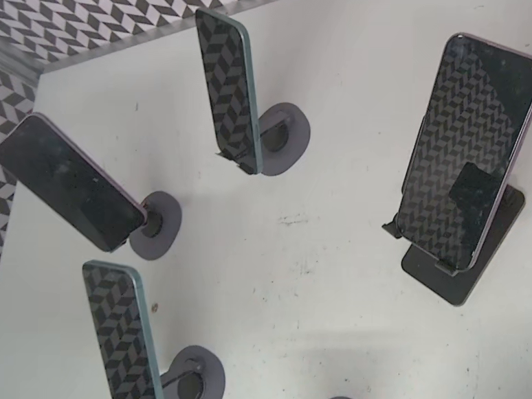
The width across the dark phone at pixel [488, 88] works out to 68 mm.
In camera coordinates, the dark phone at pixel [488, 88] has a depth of 300 mm.
